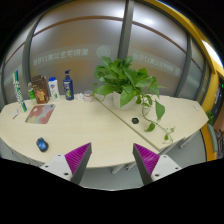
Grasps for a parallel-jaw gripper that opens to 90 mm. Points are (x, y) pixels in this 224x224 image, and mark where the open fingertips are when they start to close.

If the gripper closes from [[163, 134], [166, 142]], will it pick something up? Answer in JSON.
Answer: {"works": true}

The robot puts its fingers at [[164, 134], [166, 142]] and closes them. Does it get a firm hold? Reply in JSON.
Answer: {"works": true}

